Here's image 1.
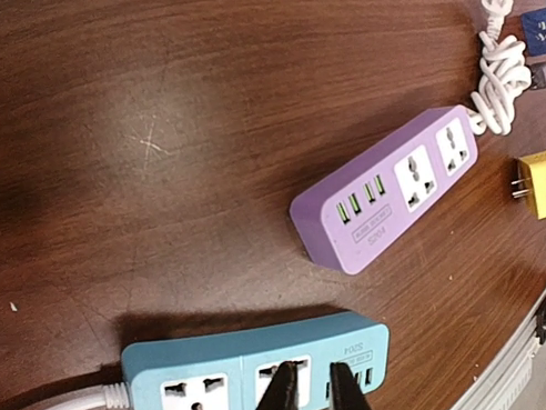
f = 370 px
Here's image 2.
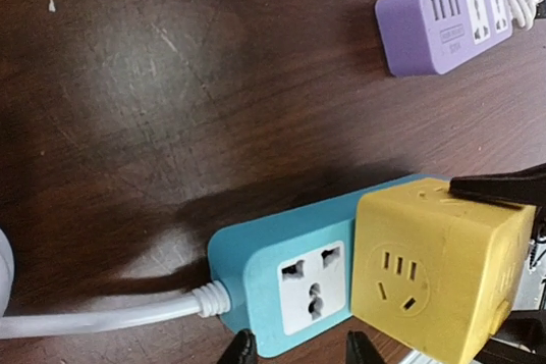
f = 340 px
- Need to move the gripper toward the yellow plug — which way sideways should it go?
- right
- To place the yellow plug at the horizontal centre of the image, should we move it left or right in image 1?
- left
